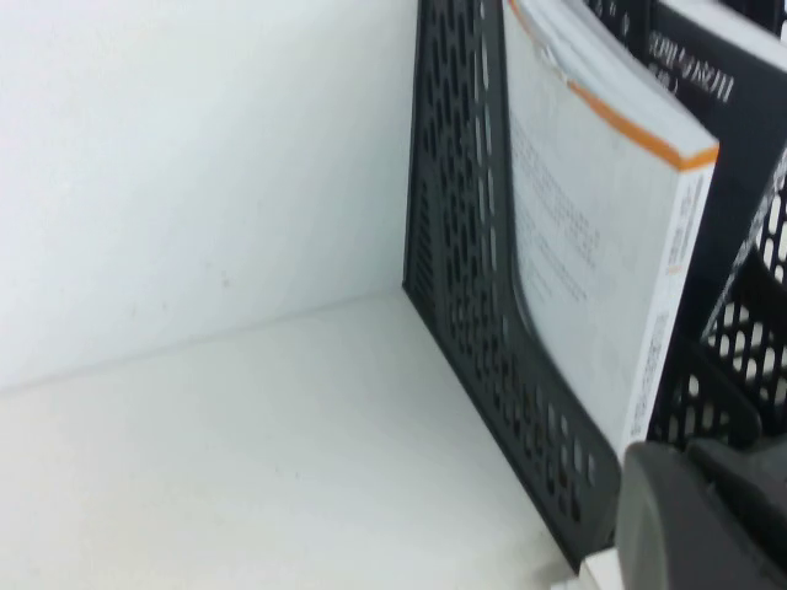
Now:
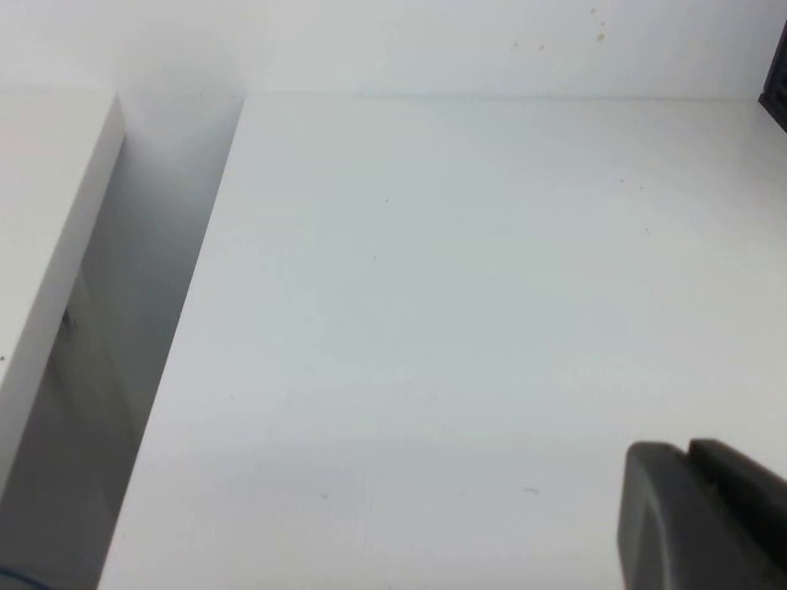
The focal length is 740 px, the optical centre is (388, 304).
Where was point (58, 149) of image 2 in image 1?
out of view
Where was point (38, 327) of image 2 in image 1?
out of view
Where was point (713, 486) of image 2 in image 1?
on the gripper
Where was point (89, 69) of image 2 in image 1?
out of view
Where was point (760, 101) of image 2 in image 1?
[403, 287]
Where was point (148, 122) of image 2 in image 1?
out of view
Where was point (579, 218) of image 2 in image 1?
[242, 545]
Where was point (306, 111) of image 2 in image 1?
out of view
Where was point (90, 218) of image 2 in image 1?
out of view
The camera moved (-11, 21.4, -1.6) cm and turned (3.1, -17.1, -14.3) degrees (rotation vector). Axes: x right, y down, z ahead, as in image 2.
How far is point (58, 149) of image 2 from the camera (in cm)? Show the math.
In image 1: out of view, so can't triangulate
Estimated depth: about 51.7 cm
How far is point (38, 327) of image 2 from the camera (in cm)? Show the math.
In image 1: out of view, so can't triangulate
Estimated depth: about 40.1 cm
